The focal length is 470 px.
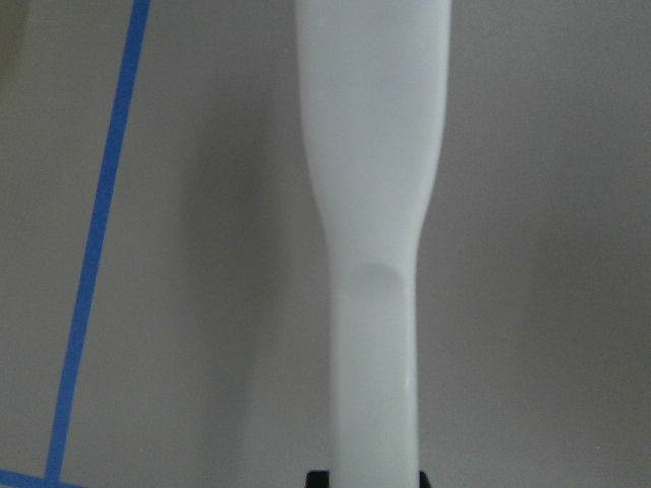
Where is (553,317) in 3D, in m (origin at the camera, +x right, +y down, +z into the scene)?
(0.143, 0.047, 0.296)

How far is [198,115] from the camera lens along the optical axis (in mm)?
287

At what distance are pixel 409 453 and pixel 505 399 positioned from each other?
198 mm

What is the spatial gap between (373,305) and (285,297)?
17.1 cm

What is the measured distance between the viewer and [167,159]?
0.289 meters

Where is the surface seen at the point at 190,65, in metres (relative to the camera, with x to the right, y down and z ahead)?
(-0.082, -0.107, 0.284)

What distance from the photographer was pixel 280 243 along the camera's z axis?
29.3 centimetres

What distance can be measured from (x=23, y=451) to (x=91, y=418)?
0.051 metres

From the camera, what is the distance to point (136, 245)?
0.293 metres

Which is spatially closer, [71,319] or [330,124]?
[330,124]

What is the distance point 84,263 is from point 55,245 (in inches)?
0.84

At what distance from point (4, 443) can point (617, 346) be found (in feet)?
1.310

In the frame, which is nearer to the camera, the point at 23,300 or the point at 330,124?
the point at 330,124

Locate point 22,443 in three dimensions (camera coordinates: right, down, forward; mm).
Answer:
(-197, 131, 304)

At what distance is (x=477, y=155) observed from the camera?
288mm

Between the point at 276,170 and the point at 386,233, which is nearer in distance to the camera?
the point at 386,233

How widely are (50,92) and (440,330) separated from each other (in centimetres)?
28.2

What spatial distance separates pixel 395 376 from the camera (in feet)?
0.422

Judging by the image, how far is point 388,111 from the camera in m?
0.129

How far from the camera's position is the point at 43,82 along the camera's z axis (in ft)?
0.937

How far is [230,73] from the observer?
0.934 feet
